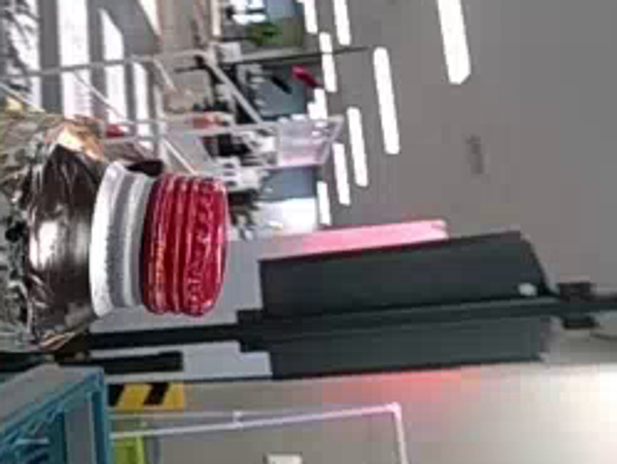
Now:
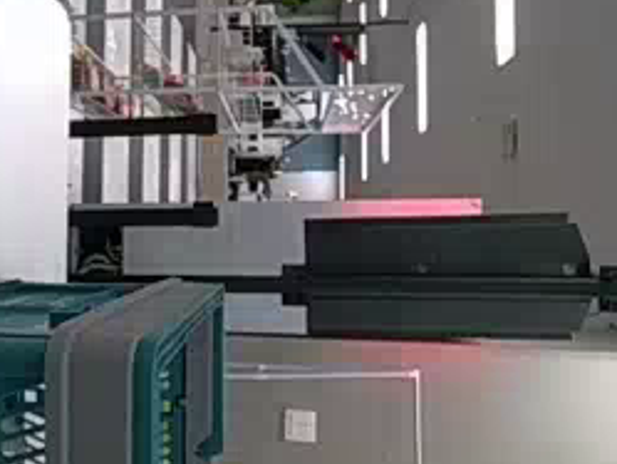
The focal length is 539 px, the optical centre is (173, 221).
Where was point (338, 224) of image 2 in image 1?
[290, 263]
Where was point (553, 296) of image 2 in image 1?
[513, 319]
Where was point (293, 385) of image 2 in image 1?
[272, 431]
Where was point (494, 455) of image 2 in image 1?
out of view
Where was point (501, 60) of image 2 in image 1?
[456, 80]
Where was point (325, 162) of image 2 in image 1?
[305, 190]
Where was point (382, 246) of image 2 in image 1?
[337, 282]
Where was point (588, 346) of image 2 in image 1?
[568, 360]
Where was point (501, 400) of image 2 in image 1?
[487, 426]
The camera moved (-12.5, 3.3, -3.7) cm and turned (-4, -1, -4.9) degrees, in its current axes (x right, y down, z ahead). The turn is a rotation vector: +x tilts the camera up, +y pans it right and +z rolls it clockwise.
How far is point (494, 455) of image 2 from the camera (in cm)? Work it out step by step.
Match in image 1: out of view, so can't triangulate
Estimated depth ≈ 206.2 cm
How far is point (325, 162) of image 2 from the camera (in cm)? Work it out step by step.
Match in image 1: (305, 190)
Lens distortion: small
With the camera's turn undone = (305, 190) rotated by (4, 1, 4.9) degrees = (320, 164)
Shift in x = 320 − 325 = -5 px, too small to triangulate
Estimated depth ≈ 785.2 cm
